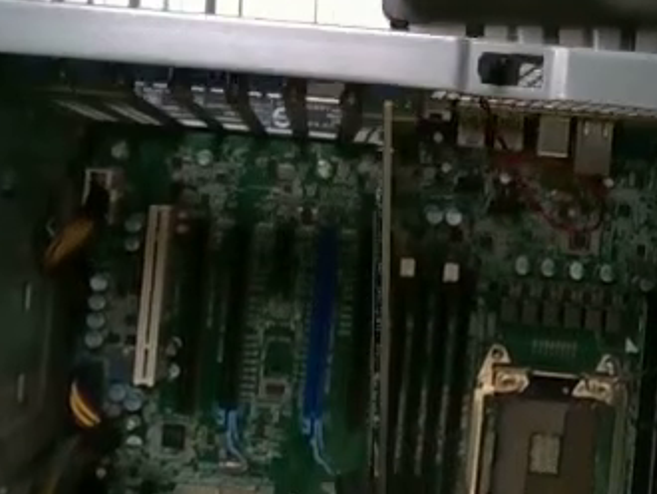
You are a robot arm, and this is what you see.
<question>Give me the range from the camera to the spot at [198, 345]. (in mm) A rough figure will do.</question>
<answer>388mm.</answer>
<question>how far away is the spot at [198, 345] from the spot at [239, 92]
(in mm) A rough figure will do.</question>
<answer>155mm.</answer>
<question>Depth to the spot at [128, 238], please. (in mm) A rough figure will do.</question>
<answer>379mm.</answer>
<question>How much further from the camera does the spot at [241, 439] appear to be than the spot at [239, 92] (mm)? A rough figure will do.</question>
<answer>115mm.</answer>
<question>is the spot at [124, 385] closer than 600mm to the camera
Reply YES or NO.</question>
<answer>YES.</answer>
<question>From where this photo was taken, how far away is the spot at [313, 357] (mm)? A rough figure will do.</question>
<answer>385mm.</answer>
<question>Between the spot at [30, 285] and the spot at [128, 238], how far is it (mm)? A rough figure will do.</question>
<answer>61mm.</answer>
